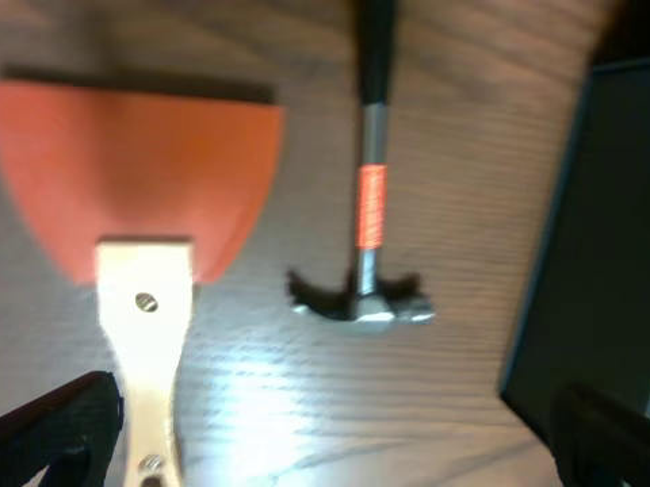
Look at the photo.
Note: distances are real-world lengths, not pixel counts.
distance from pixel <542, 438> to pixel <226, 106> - 21.0 cm
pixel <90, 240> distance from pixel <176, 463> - 10.9 cm
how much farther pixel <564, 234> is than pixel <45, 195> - 5.5 cm
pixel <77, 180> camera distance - 15.8 cm
